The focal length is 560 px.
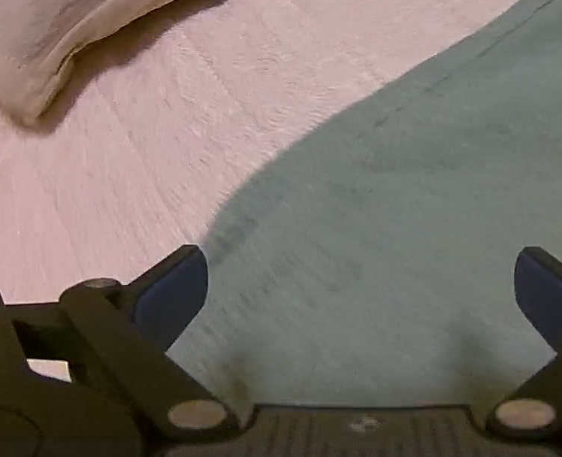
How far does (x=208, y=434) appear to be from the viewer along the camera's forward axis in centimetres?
6.7

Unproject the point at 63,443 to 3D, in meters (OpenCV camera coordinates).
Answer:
(-0.027, 0.027, 0.061)

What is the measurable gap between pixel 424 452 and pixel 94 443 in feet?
0.127

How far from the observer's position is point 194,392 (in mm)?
75

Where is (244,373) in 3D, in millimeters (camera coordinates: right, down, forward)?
(-17, 62, 234)

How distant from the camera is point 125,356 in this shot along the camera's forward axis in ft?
0.275

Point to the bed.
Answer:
[91,184]

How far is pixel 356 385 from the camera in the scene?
0.718ft

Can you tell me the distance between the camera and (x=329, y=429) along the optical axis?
0.067 m

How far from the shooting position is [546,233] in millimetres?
213

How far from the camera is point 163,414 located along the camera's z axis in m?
0.070

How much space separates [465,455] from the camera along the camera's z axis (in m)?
0.059
